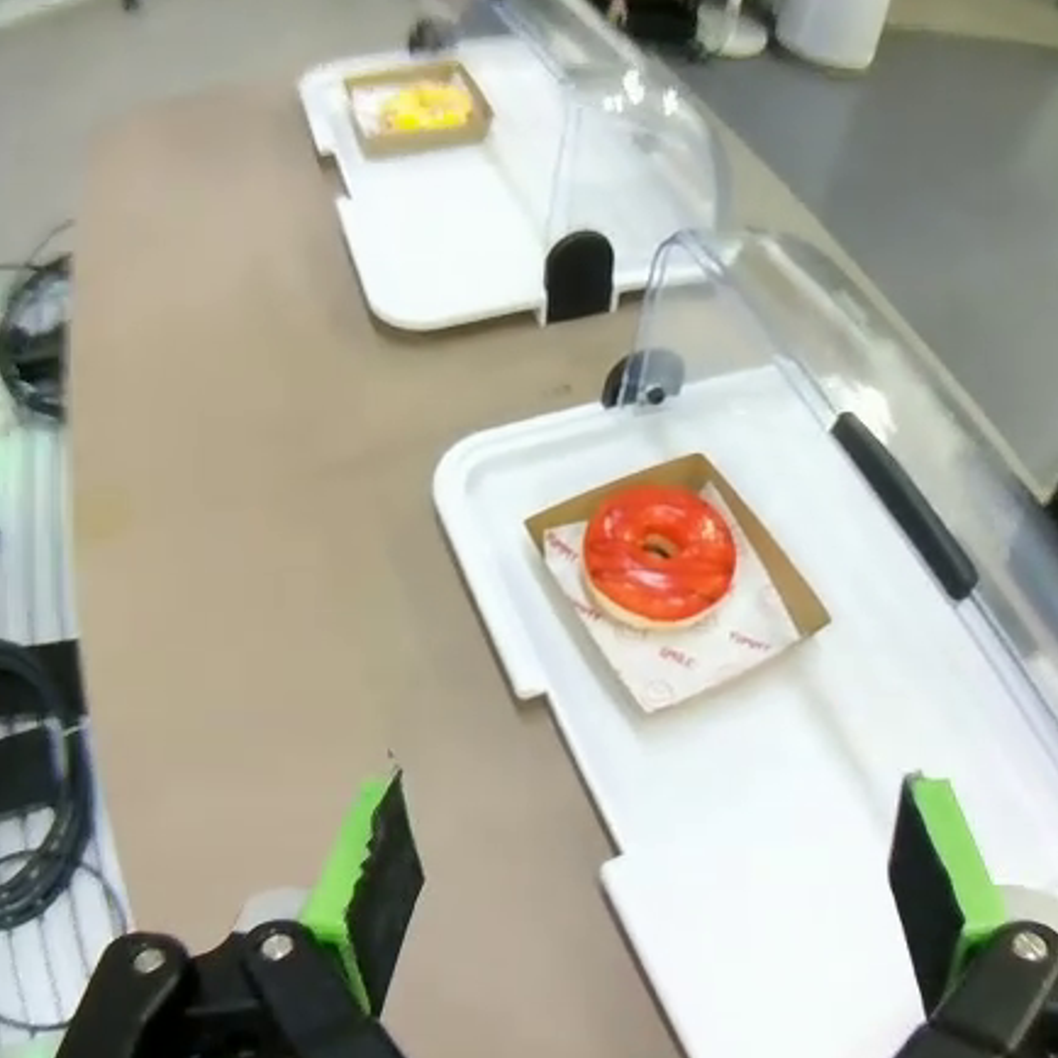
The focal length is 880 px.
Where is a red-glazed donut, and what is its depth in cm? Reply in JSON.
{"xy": [659, 544], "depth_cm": 52.1}
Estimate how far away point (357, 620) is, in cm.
49.9
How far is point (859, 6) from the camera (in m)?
2.589
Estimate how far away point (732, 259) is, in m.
0.434
